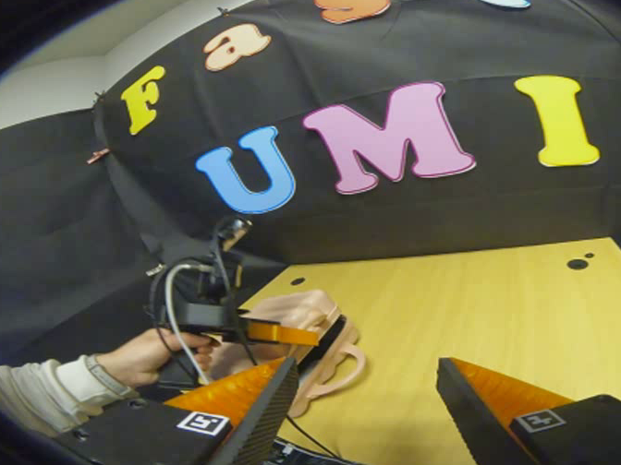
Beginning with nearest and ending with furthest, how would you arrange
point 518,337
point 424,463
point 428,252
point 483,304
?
point 424,463 → point 518,337 → point 483,304 → point 428,252

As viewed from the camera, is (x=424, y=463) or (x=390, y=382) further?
(x=390, y=382)

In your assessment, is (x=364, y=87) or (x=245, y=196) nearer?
(x=364, y=87)

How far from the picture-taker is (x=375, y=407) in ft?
1.229

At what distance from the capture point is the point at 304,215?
2.859 feet

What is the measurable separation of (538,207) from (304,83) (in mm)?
722

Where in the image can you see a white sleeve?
[42,385]

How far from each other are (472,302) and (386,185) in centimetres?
39.8

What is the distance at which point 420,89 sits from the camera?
0.530m

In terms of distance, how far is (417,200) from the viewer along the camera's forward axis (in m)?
0.701

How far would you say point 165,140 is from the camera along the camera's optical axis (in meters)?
0.829

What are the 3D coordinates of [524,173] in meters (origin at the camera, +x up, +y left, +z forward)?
(0.193, -0.512, 0.523)

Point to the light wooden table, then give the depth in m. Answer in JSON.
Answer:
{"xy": [504, 322], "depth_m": 0.431}

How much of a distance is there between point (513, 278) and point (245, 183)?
83.6 cm

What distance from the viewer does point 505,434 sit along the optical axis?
4.9 centimetres

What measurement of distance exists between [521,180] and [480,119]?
204mm

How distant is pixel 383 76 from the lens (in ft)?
1.806

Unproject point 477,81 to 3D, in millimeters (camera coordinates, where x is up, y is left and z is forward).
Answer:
(425, -351, 456)

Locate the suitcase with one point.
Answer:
(298, 308)

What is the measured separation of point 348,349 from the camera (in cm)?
50.7
